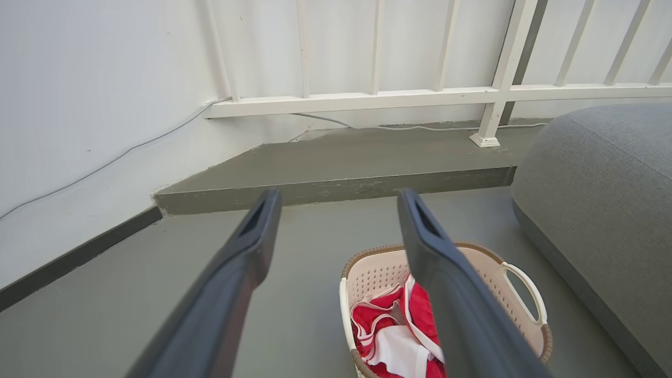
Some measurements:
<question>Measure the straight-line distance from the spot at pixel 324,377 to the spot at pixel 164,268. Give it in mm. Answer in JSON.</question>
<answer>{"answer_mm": 431}</answer>
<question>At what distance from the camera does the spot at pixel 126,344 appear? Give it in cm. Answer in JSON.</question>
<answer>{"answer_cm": 51.9}</answer>
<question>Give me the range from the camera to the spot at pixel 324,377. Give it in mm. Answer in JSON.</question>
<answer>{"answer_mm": 485}</answer>
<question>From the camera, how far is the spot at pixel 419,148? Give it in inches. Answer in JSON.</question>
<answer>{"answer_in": 37.2}</answer>
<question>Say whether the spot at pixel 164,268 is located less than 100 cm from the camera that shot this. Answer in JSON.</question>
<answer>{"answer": true}</answer>
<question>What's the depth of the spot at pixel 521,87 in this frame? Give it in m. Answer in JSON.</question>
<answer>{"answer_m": 0.878}</answer>
